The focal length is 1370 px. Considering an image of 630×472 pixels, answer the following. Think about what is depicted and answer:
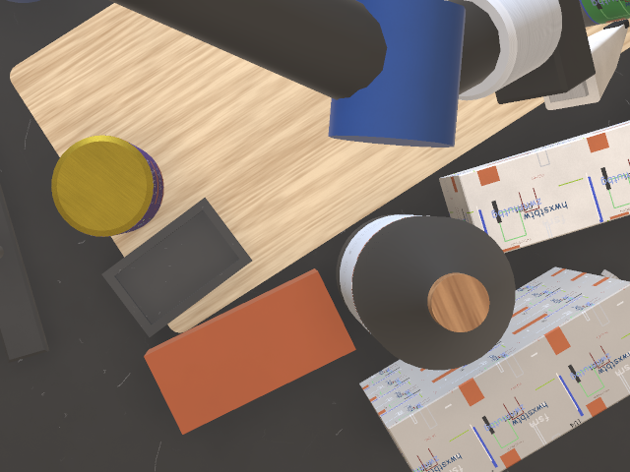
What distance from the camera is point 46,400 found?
100.5 centimetres

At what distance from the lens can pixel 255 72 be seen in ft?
3.302

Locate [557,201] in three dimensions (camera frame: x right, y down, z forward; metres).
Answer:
(0.163, -0.023, 0.922)

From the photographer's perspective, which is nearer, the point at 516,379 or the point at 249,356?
the point at 516,379

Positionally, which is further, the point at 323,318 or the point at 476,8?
the point at 323,318

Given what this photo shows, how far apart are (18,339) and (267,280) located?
186 millimetres

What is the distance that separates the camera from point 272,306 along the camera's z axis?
96.6cm

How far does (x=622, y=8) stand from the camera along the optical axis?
88.9 cm

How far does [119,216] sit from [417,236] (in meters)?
0.218

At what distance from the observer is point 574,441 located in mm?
1025

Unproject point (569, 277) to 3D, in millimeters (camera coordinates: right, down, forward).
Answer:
(175, 29, 945)

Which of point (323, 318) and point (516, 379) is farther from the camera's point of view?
point (323, 318)

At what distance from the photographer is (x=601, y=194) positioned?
924 millimetres

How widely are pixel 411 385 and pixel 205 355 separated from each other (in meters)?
0.159

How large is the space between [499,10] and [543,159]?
0.231 meters

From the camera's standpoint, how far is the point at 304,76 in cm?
63.7

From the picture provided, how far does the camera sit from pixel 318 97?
100.9 centimetres
